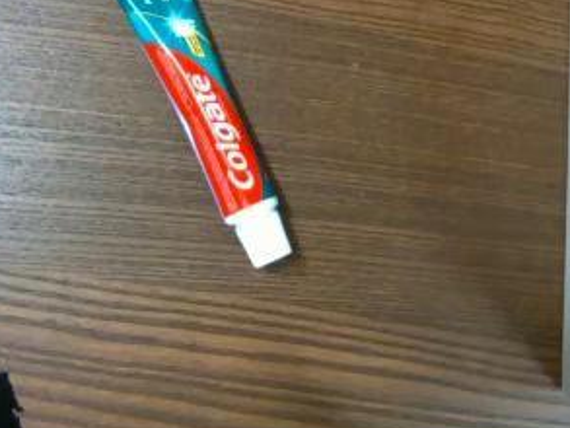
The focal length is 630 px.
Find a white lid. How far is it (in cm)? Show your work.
Location: (257, 228)
Opposite edges: (253, 214), (273, 260)
Size in pixels = √((273 - 253)² + (260 - 214)²) = 50 px
Physical size ≈ 1.9 cm
Distance from the camera = focal length × physical size / size in pixels = 630 × 1.9 / 50 = 23.9 cm
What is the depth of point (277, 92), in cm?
26.1
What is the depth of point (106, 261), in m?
0.245
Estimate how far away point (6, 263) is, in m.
0.238
